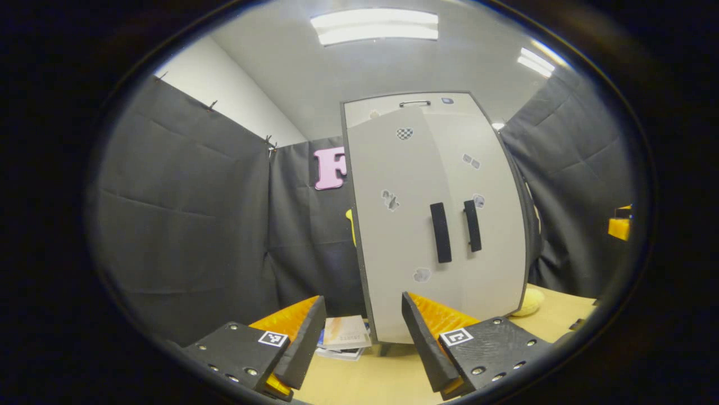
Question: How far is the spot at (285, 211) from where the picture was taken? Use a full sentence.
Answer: Relative to the camera, the spot at (285, 211) sits at a depth of 111.1 cm.

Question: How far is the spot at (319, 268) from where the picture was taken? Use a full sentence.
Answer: Relative to the camera, the spot at (319, 268) sits at a depth of 100.3 cm.

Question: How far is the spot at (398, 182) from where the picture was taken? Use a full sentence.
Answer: Relative to the camera, the spot at (398, 182) sits at a depth of 49.5 cm.

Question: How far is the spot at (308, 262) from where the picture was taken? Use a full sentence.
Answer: Relative to the camera, the spot at (308, 262) sits at a depth of 101.1 cm.

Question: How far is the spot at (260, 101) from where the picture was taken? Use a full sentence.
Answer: Relative to the camera, the spot at (260, 101) sits at a depth of 200.0 cm.

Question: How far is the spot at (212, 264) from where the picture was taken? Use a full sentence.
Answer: Relative to the camera, the spot at (212, 264) sits at a depth of 58.9 cm.

